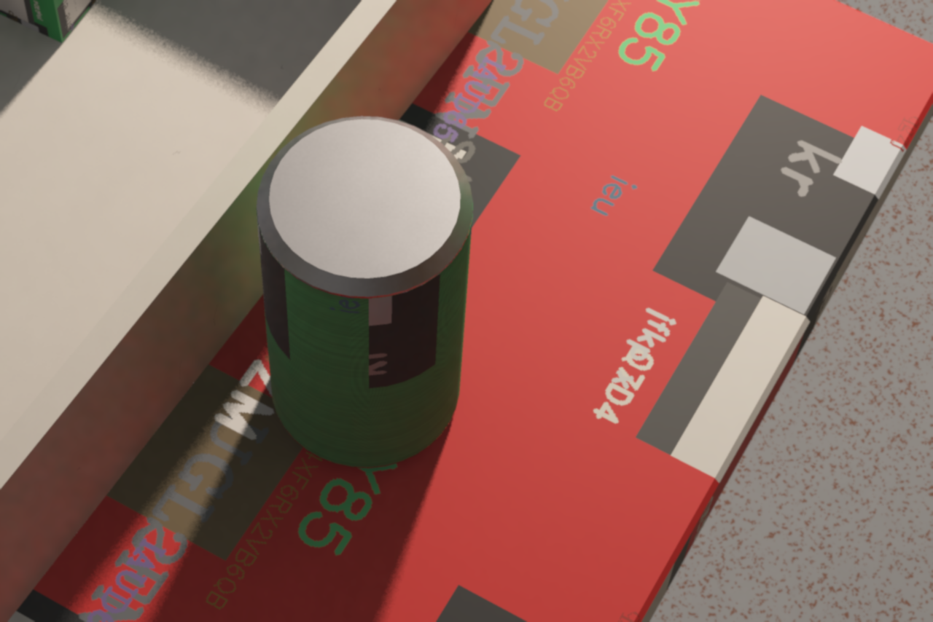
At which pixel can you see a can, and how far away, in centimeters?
(364, 288), 64.0 centimeters

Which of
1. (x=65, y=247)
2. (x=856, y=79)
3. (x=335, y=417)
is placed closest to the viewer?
(x=335, y=417)

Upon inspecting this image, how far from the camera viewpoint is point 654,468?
747mm

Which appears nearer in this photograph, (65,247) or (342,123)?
(342,123)

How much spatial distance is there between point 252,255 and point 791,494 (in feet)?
2.765

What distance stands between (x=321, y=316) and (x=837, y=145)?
25.7cm

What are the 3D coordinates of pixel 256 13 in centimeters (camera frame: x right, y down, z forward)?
(-8.2, -11.6, 83.9)

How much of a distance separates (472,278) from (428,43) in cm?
9.3

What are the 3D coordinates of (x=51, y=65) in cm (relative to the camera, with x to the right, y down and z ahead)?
(-15.8, -9.4, 82.2)

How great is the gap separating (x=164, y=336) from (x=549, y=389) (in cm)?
14.0

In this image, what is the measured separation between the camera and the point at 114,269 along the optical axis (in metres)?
0.777

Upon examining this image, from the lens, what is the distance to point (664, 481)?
29.33 inches

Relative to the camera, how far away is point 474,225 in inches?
31.33

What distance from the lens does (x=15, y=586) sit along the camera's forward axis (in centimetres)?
70.1

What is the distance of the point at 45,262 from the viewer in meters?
0.777

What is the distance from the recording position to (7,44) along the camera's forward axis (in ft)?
2.711

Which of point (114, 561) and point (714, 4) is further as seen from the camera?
point (714, 4)

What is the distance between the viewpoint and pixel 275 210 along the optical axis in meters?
0.650
